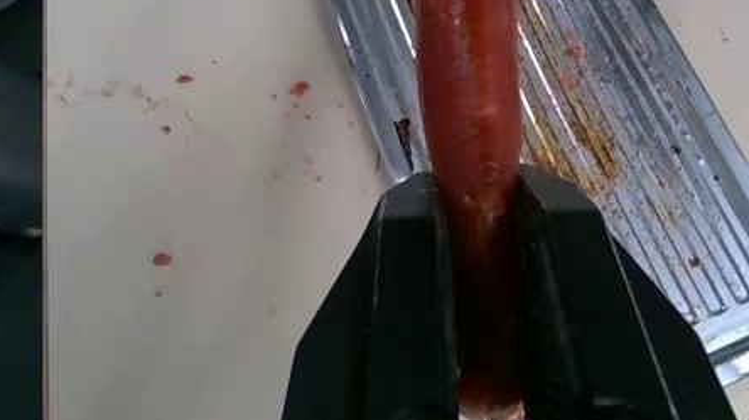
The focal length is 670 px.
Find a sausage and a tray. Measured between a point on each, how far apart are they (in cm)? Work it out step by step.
Sausage: at (464, 4), depth ~ 9.3 cm
Tray: at (623, 118), depth ~ 27.4 cm
Difference across the image ~ 7.3 cm
Depth difference = 27.4 - 9.3 = 18.1 cm
Distance = sqrt(difference across the image**2 + depth difference**2) = sqrt(7.3**2 + 18.1**2) = 19.5 cm
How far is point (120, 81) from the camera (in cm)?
24.8
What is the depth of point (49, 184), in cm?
22.7
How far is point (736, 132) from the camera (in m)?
0.286
